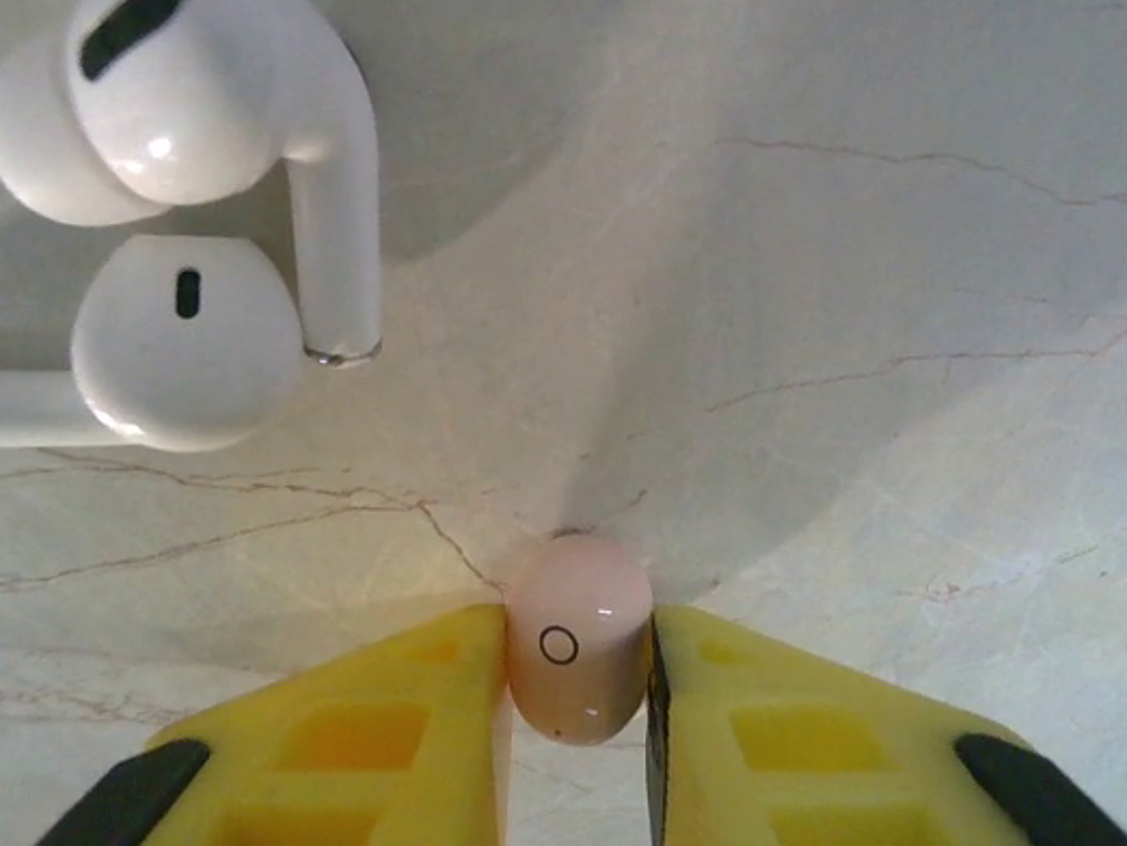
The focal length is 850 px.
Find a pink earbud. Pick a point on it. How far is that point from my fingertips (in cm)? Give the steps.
Where the fingertips would meet: pixel (579, 650), depth: about 9.3 cm
Pink earbud: pixel (579, 631), depth: about 8.5 cm
Forward = object depth - fingertip depth = 8.5 - 9.3 = -0.8 cm
Right of the fingertips: about 0.0 cm
Down from the fingertips: about -0.5 cm
Distance = sqrt(forward^2 + right^2 + down^2) = sqrt((-0.8)^2 + 0.0^2 + (-0.5)^2) = 0.9 cm
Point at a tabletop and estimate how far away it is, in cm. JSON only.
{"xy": [922, 134], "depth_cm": 7.9}
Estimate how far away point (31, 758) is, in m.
0.089
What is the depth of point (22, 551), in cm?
7.6
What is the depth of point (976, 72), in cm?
7.7
